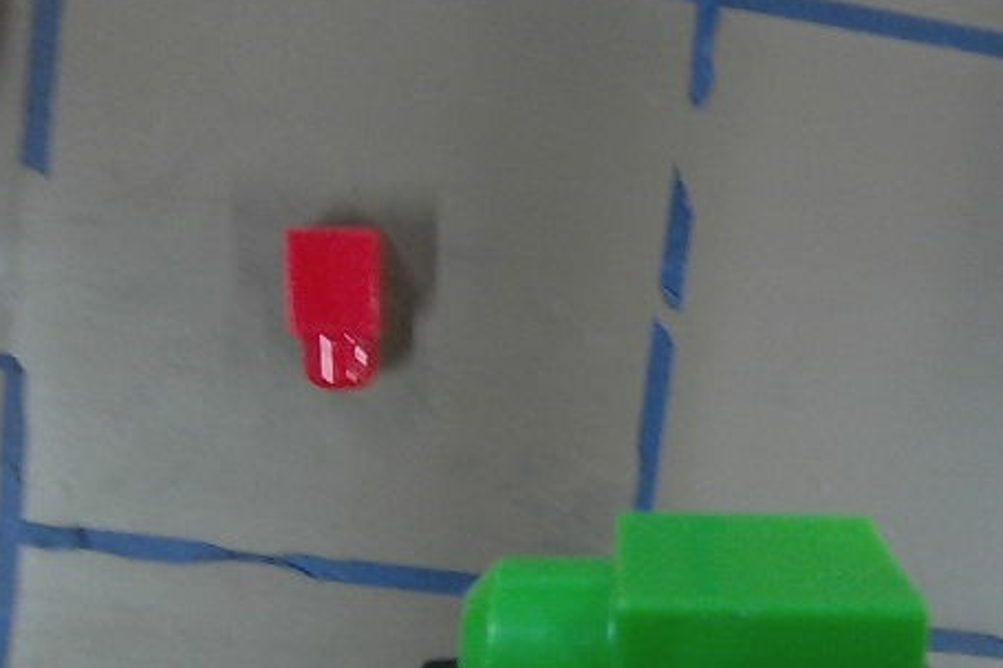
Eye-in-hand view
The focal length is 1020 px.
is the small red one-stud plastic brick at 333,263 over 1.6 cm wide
yes
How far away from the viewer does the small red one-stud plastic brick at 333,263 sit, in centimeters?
The small red one-stud plastic brick at 333,263 lies at roughly 35.4 cm from the camera.
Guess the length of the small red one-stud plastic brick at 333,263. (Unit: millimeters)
The maximum extent of the small red one-stud plastic brick at 333,263 is roughly 58 mm.
